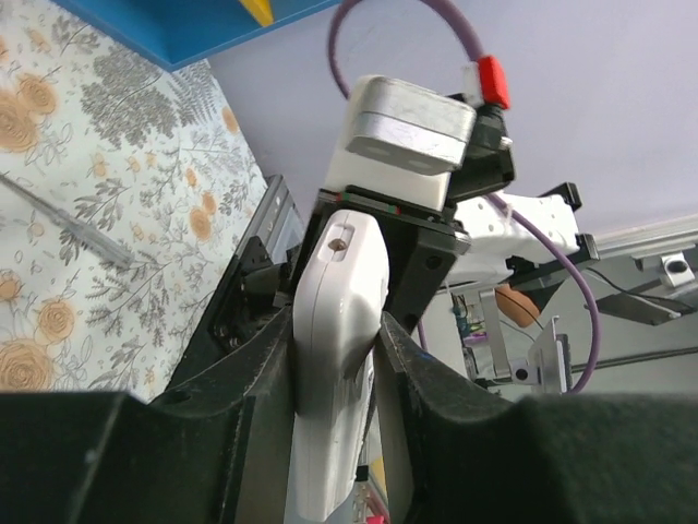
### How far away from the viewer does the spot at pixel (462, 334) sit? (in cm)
320.2

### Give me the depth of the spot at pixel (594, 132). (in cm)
66.9

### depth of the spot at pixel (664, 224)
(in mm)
749

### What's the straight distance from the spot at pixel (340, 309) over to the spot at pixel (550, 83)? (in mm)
671

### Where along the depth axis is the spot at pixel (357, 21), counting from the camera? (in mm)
613

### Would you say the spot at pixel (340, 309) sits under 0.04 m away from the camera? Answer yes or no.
no

